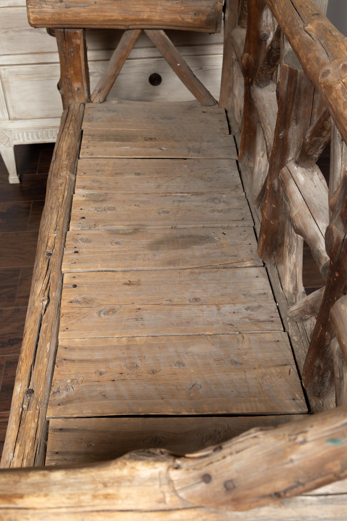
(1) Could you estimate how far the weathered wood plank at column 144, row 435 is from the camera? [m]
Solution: Relative to the camera, the weathered wood plank at column 144, row 435 sits at a depth of 1.495 metres.
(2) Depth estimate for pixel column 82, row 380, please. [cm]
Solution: In camera coordinates, pixel column 82, row 380 has a depth of 157.6 centimetres.
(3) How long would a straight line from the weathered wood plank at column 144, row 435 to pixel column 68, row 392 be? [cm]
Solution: Measured in 3D, the distance from the weathered wood plank at column 144, row 435 to pixel column 68, row 392 is 18.1 centimetres.
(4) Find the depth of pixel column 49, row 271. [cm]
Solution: From where the picture was taken, pixel column 49, row 271 is about 179.4 centimetres away.
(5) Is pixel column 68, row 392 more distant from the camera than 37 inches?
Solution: yes
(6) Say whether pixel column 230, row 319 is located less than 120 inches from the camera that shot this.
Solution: yes
